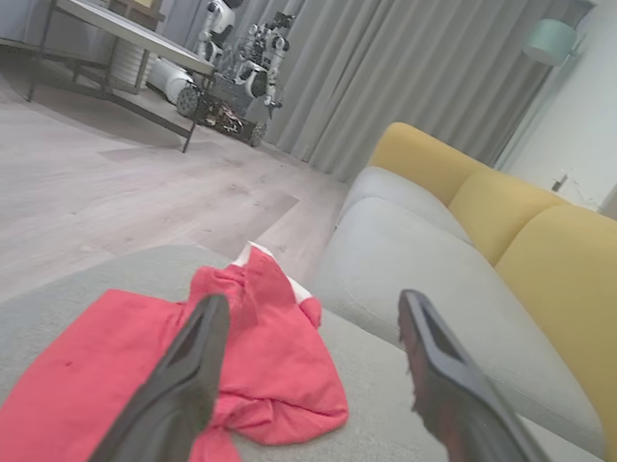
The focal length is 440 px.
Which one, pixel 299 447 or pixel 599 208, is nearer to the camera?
pixel 299 447

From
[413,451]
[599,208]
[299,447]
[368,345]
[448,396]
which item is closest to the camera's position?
[448,396]

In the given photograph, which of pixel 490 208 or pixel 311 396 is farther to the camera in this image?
pixel 490 208

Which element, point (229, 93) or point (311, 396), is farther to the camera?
point (229, 93)

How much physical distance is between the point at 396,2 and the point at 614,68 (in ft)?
5.881

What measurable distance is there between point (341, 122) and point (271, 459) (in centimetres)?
370.9

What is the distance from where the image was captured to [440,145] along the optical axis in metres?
2.944

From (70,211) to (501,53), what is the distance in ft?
11.343

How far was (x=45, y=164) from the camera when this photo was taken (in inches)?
56.29

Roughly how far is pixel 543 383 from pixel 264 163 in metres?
2.560

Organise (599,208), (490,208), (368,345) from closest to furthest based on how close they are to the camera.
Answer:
1. (368,345)
2. (599,208)
3. (490,208)

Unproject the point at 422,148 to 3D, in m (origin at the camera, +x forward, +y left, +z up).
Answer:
(2.945, -0.758, 0.546)

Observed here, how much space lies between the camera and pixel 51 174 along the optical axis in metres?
1.388

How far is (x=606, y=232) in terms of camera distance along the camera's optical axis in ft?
3.773

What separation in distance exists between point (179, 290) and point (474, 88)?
146.30 inches

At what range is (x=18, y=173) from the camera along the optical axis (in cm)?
129.2

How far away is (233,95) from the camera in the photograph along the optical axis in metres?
3.383

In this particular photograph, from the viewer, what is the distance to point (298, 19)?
3694mm

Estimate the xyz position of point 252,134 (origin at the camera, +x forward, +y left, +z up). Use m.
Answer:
(3.407, 0.427, 0.737)

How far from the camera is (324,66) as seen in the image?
147.23 inches

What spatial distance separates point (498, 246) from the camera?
1751 millimetres

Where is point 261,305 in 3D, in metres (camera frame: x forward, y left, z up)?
(0.355, 0.039, -0.062)

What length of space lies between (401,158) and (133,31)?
70.61 inches
